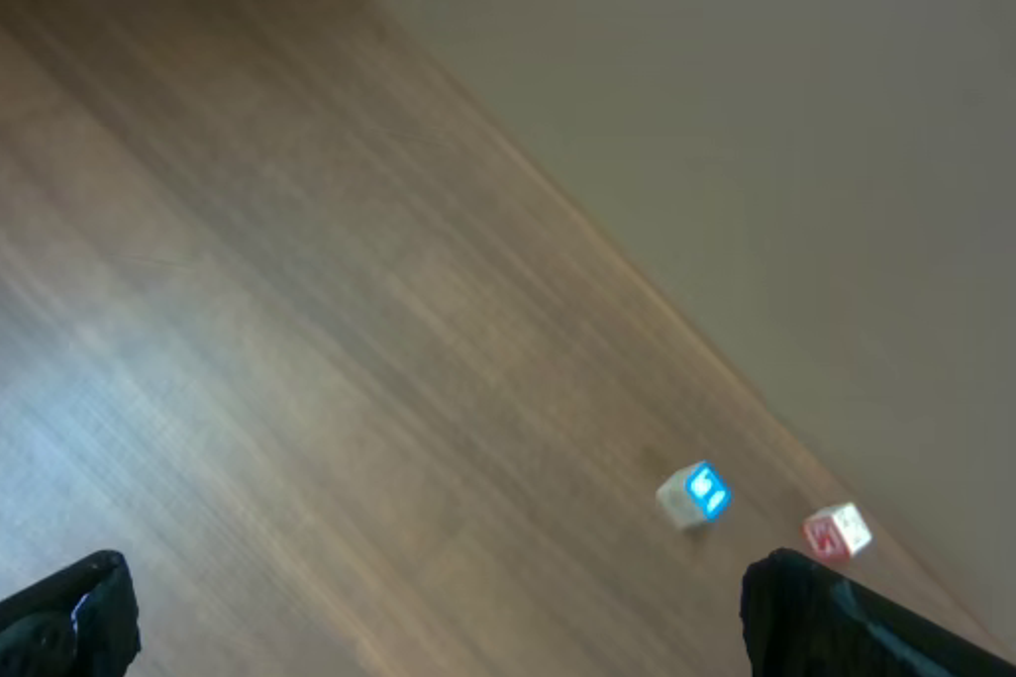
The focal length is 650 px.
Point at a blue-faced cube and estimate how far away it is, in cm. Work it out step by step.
Pixel: (694, 495)
Endpoints: (670, 515), (718, 477)
Apparent size = √((718 - 670)² + (515 - 477)²) = 61 px
Real size ≈ 4.3 cm
Distance = focal length · real size / apparent size = 650 · 4.3 / 61 = 45.8 cm
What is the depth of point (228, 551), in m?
0.334
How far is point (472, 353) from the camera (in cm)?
45.1
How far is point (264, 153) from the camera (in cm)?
45.5
